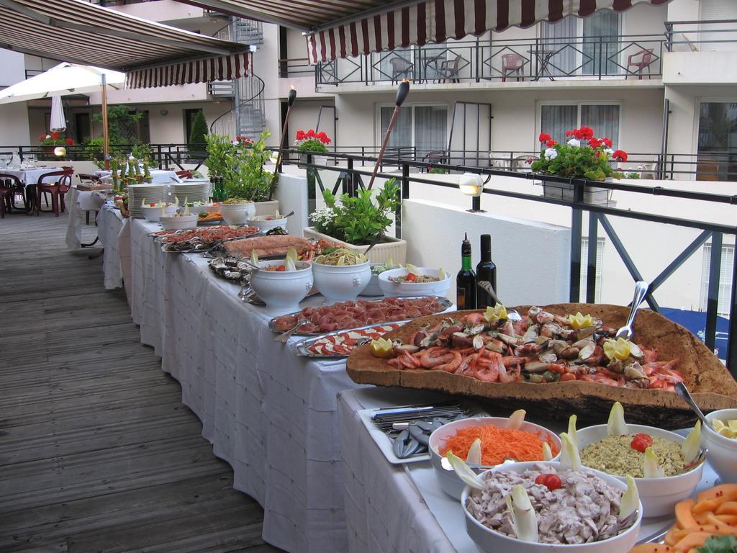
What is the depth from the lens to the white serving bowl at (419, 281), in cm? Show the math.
Edges: (378, 281), (451, 281)
Actual span across the view ≈ 24.3 cm
Span in pixels = 451 − 378 = 73 px
Focal length ≈ 730 px
Depth = focal length × actual span / span in pixels = 730 × 24.3 / 73 = 243.0 cm
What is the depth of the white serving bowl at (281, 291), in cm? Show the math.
Edges: (250, 285), (313, 285)
Actual span across the view ≈ 20.9 cm
Span in pixels = 313 − 250 = 63 px
Depth = focal length × actual span / span in pixels = 730 × 20.9 / 63 = 242.2 cm
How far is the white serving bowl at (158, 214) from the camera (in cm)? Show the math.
Edges: (141, 207), (176, 208)
Actual span across the view ≈ 23.7 cm
Span in pixels = √((176 − 141)² + (208 − 207)²) = 35 px
Depth = focal length × actual span / span in pixels = 730 × 23.7 / 35 = 494.3 cm
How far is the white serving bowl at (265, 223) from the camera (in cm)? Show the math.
Edges: (247, 223), (287, 223)
Actual span across the view ≈ 21.9 cm
Span in pixels = 287 − 247 = 40 px
Depth = focal length × actual span / span in pixels = 730 × 21.9 / 40 = 399.7 cm
